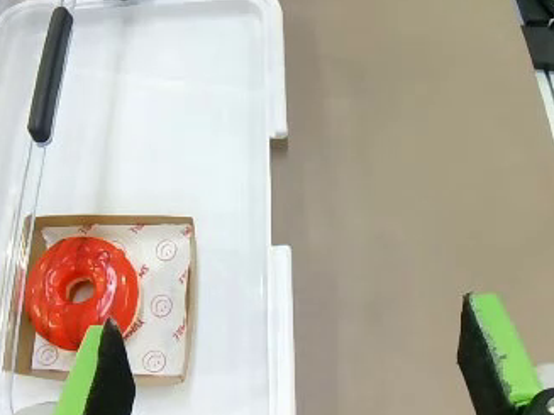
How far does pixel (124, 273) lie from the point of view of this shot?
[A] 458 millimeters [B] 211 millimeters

A

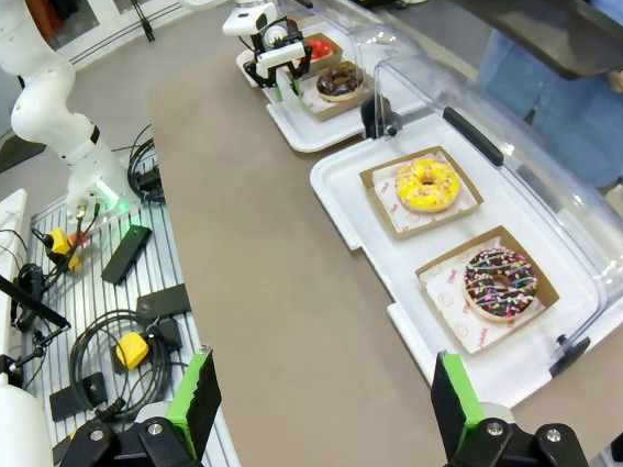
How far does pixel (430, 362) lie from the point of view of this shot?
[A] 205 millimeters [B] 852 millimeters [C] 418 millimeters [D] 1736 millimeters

C

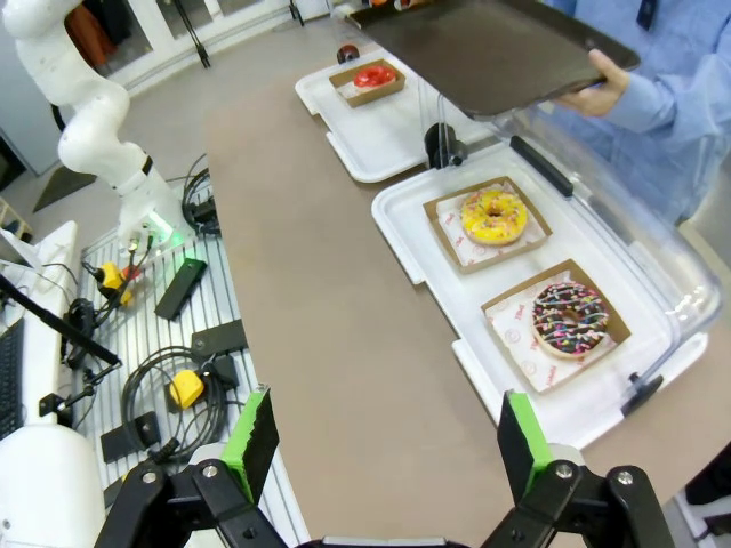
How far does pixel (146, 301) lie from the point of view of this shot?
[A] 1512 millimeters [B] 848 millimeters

B

